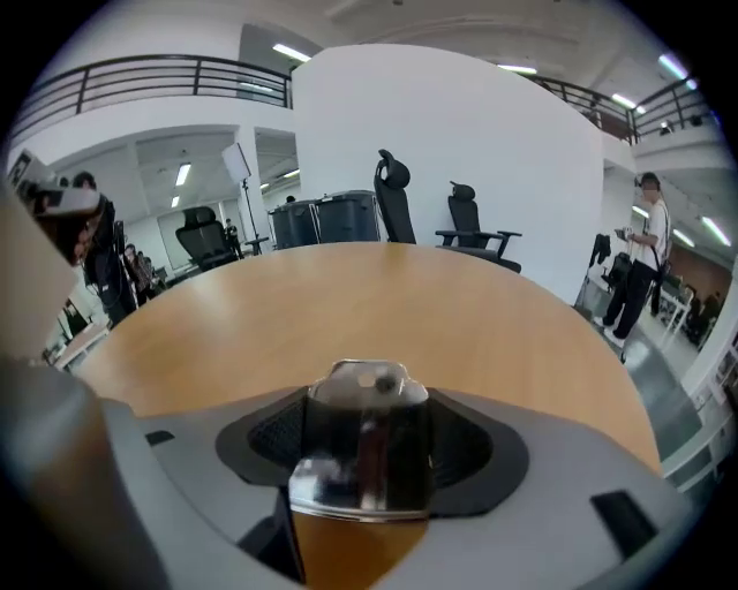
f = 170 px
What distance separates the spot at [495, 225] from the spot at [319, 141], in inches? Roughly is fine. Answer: Roughly 108 in.
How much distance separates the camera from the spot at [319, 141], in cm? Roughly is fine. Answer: Roughly 210 cm.
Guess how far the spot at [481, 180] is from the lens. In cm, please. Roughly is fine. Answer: Roughly 150 cm.
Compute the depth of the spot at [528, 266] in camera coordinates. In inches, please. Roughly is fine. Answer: Roughly 64 in.
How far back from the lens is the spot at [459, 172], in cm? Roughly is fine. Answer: Roughly 157 cm.
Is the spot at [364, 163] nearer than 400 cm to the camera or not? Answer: Yes.
